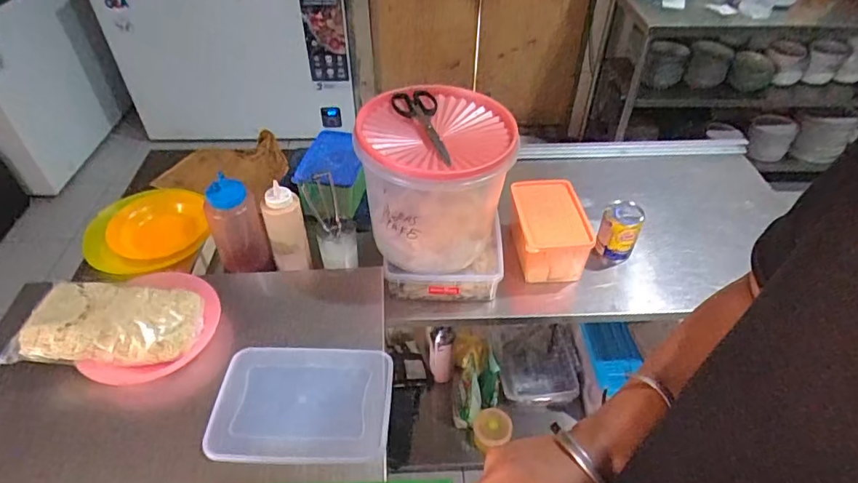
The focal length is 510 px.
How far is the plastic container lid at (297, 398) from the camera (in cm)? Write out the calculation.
Endpoints: (212, 407), (390, 412)
Actual size: about 24.8 cm
Size in pixels = sqrt((390 - 212)^2 + (412 - 407)^2) = 178 px
Distance from the camera = focal length * actual size / size in pixels = 510 * 24.8 / 178 = 71.1 cm
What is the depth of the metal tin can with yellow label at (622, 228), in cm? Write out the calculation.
Endpoints: (630, 200), (609, 262)
Actual size: about 12.7 cm
Size in pixels = sqrt((630 - 609)^2 + (262 - 200)^2) = 65 px
Distance from the camera = focal length * actual size / size in pixels = 510 * 12.7 / 65 = 99.6 cm
